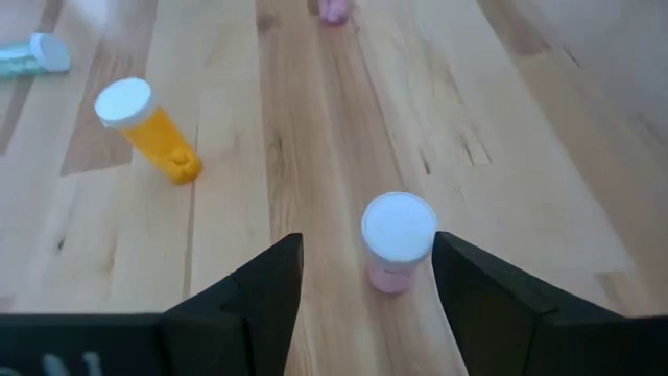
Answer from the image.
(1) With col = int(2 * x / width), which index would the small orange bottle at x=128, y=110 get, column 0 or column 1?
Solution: Column 0.
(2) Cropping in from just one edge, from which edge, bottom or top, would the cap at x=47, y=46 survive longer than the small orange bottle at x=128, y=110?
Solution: Bottom.
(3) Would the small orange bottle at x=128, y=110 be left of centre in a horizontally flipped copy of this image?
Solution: No.
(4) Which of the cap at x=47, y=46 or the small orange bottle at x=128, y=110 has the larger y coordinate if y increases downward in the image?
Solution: The small orange bottle.
